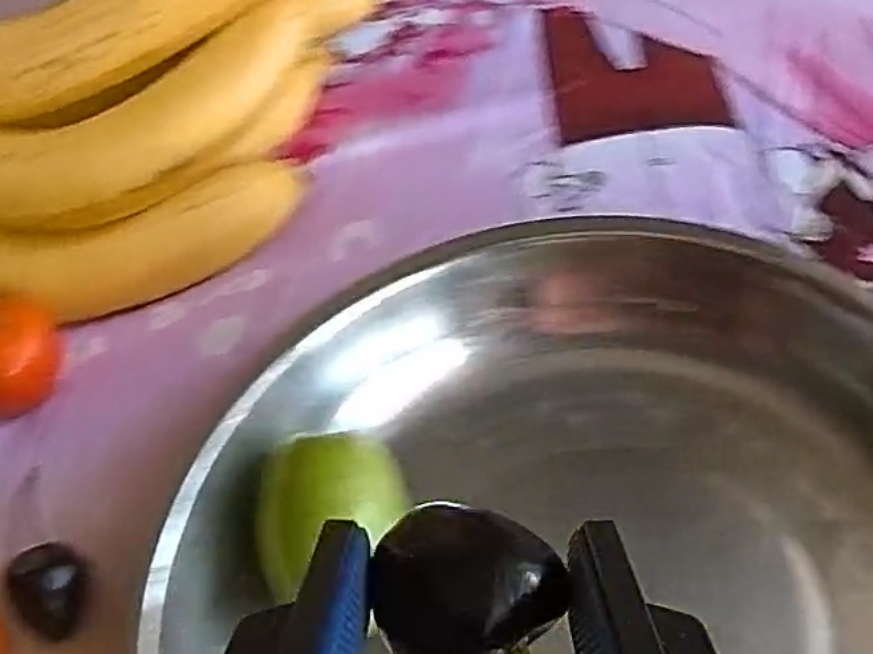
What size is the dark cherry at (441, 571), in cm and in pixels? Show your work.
True span ~ 2.6 cm
Endpoints: (396, 524), (516, 648)
Span in the image = sqrt((516 - 396)**2 + (648 - 524)**2) = 173 px
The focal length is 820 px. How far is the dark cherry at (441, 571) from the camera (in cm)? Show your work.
Distance from the camera = focal length * true span / span in the image = 820 * 2.6 / 173 = 12.3 cm
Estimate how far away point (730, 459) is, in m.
0.224
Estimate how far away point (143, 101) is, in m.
0.267
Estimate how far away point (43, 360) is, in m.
0.253
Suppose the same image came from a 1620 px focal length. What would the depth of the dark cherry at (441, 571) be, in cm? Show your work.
Distance from the camera = focal length * true span / span in the image = 1620 * 2.6 / 173 = 24.3 cm
